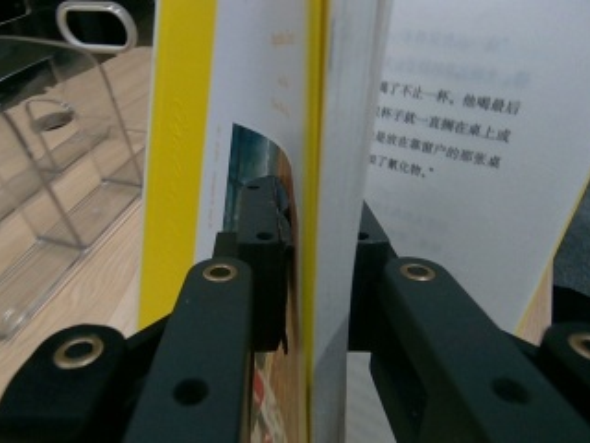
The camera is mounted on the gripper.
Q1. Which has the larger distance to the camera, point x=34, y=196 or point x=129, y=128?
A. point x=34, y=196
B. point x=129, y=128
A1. B

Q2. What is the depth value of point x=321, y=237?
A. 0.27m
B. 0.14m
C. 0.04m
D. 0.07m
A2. D

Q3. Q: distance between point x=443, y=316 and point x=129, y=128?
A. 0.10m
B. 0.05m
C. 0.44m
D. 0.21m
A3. C

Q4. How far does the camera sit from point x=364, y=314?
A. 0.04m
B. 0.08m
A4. B

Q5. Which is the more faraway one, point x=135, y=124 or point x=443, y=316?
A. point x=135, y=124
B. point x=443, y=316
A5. A

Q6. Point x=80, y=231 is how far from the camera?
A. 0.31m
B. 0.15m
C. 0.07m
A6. A

